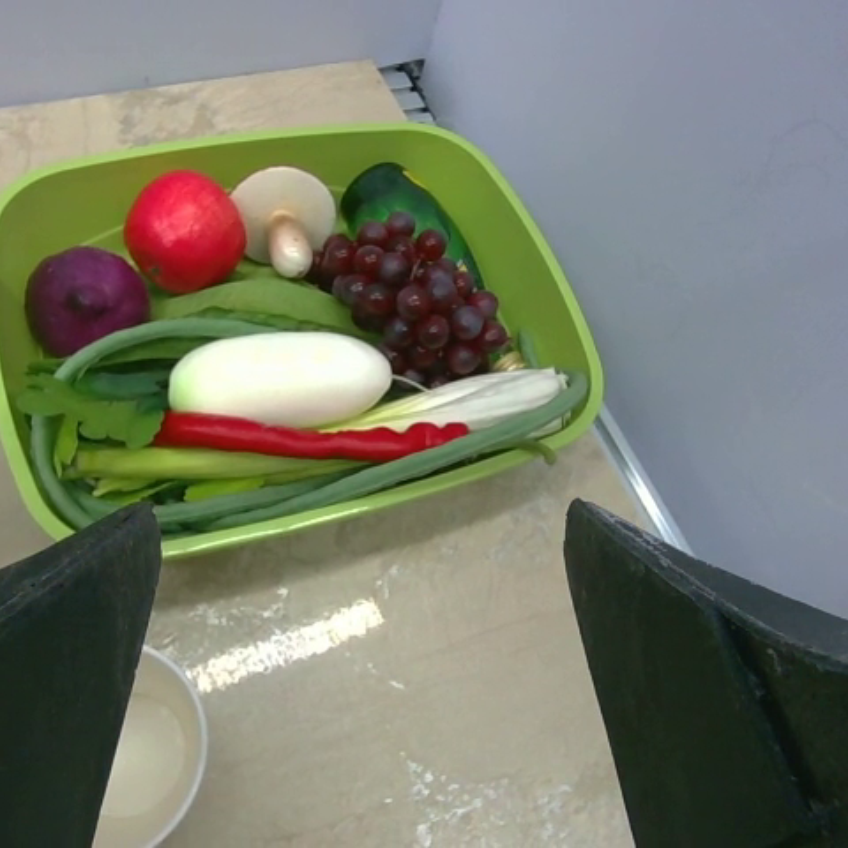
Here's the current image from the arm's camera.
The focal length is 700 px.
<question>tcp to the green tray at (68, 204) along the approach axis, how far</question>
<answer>The green tray at (68, 204) is 32.8 cm ahead.</answer>
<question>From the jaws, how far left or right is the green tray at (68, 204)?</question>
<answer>19.8 cm left to line up with the green tray at (68, 204).</answer>
